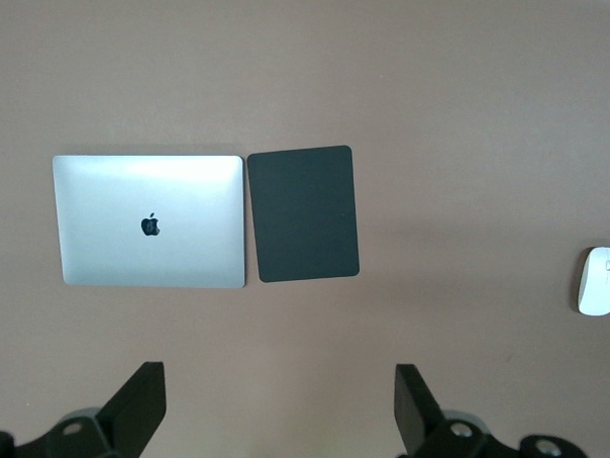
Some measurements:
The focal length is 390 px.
Operator: Please tell me the depth of point 500,25 as seen from the camera.
[a] 0.832 m [b] 0.408 m [c] 0.583 m
Robot: [c]
Operator: i need the depth for point 96,414
[a] 0.056 m [b] 0.113 m [c] 0.228 m
Robot: [b]
Operator: Tell me the distance from the camera to point 89,275.
[a] 0.125 m [b] 0.643 m [c] 0.373 m [d] 0.216 m
Robot: [b]
